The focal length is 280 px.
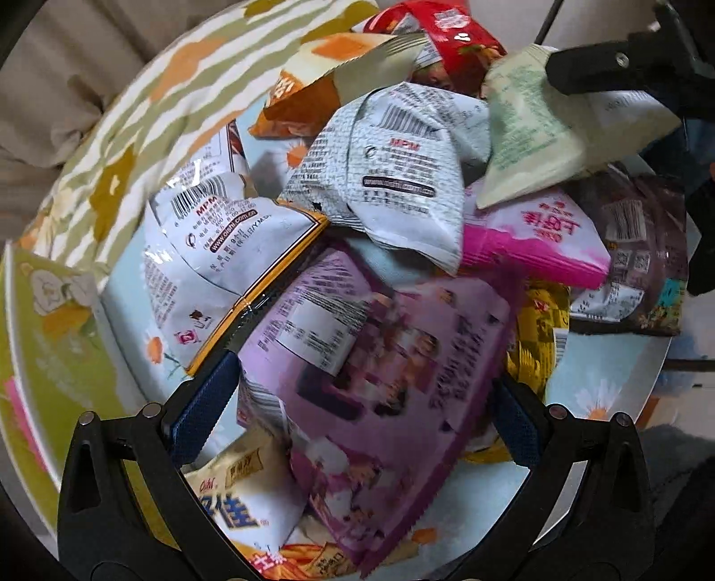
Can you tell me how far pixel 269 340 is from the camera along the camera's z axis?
96 mm

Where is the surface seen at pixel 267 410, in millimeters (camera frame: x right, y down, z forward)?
(-34, 51, 91)

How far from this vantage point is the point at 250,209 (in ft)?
0.374

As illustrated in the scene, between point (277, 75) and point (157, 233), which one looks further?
point (277, 75)

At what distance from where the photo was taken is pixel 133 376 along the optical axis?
16.6cm

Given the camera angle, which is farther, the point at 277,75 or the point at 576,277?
the point at 277,75

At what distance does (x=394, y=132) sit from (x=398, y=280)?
86 mm

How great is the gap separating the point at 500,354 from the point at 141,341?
0.242 m

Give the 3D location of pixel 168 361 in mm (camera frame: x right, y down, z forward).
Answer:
(-140, 64, 162)

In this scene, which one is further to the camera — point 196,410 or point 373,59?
point 373,59

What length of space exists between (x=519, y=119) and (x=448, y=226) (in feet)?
0.191

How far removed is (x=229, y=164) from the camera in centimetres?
12.8

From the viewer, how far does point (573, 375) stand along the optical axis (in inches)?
5.06

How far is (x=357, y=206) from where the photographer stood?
100 millimetres

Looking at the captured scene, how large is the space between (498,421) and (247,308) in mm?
116

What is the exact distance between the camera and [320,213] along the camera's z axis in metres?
0.115

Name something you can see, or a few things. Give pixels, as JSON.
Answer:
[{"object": "purple packet", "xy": [384, 380]}]

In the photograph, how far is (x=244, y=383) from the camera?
3.80 inches
